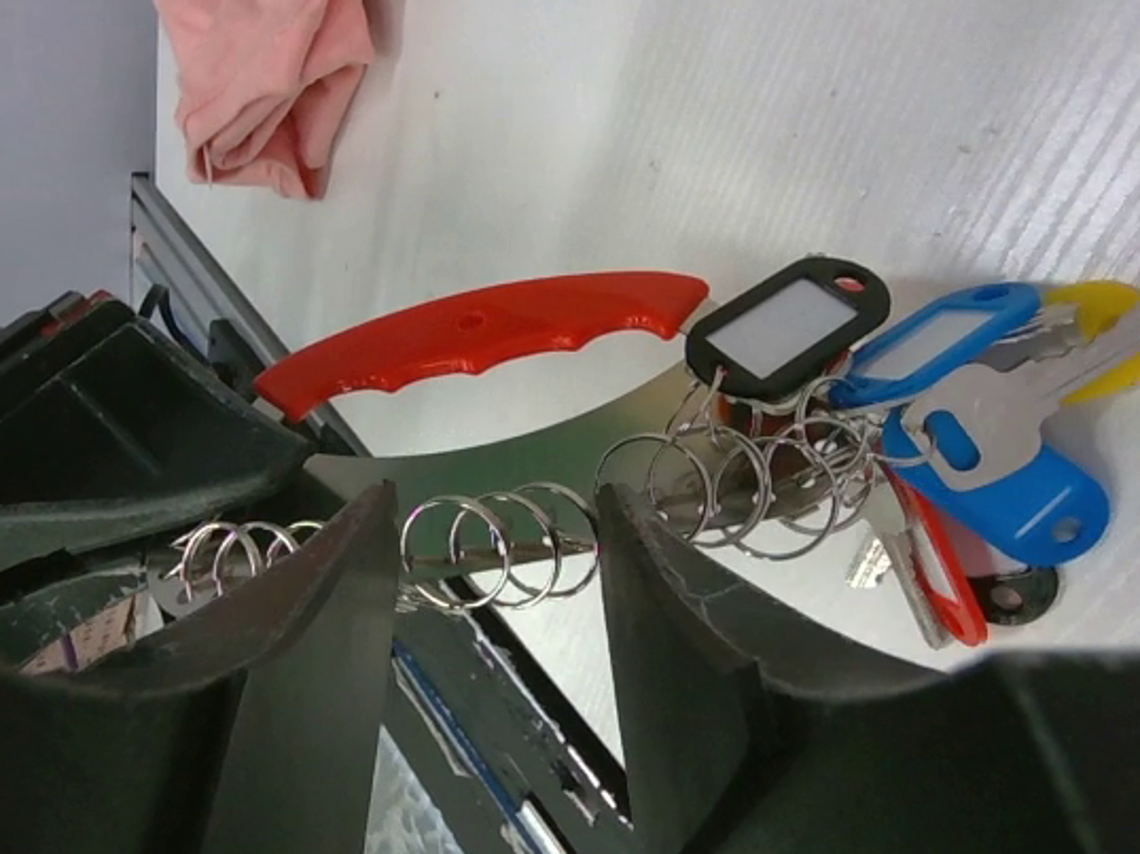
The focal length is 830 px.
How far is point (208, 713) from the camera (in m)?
0.052
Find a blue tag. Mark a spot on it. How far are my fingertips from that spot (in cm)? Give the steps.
Where the fingertips would meet: pixel (498, 499), depth ≈ 14.9 cm
Blue tag: pixel (963, 323), depth ≈ 15.4 cm
Forward = object depth - fingertip depth = 15.4 - 14.9 = 0.5 cm
Right of the fingertips ≈ 8.7 cm
Down from the fingertips ≈ -3.2 cm
Total distance = √(forward² + right² + down²) = √(0.5² + 8.7² + (-3.2)²) = 9.3 cm
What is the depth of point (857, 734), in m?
0.044
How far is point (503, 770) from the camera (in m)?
0.350
